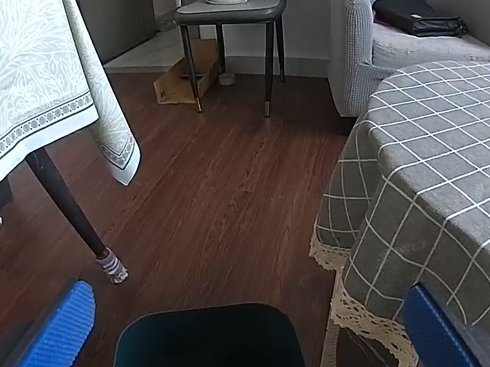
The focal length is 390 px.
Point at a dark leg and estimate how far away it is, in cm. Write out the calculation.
Location: (190, 63)
Opposite edges: (183, 24), (198, 111)
Apparent size = √((198 − 183)² + (111 − 24)²) = 88 px
Actual size ≈ 37.0 cm
Distance from the camera = focal length × actual size / apparent size = 390 × 37.0 / 88 = 164.0 cm
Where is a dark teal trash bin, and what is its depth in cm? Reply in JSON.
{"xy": [233, 352], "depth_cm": 53.0}
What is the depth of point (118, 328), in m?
0.771
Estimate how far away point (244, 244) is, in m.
0.968
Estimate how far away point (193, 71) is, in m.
1.561
